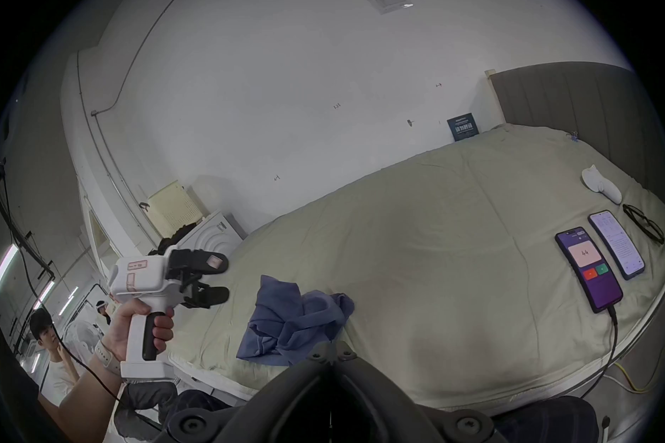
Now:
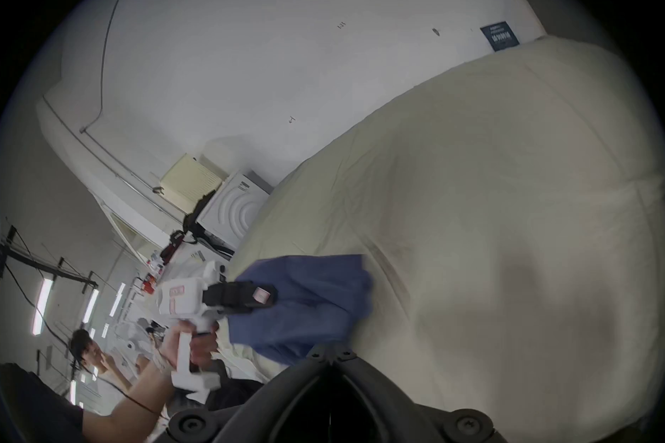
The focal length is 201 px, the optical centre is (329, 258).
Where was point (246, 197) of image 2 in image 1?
[222, 237]
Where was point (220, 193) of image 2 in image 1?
[200, 227]
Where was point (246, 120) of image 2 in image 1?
[238, 167]
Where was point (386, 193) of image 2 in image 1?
[339, 251]
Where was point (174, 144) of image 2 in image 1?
[168, 167]
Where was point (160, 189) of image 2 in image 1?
[145, 206]
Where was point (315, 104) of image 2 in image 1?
[299, 169]
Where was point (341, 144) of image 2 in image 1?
[313, 209]
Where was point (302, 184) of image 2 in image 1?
[276, 237]
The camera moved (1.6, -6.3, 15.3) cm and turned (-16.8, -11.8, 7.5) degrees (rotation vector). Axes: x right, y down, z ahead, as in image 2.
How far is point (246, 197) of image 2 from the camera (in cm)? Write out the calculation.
In image 1: (222, 237)
Lens distortion: too large to triangulate
Depth ≈ 140.8 cm
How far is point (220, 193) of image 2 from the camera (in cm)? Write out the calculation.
In image 1: (200, 227)
Lens distortion: too large to triangulate
Depth ≈ 126.2 cm
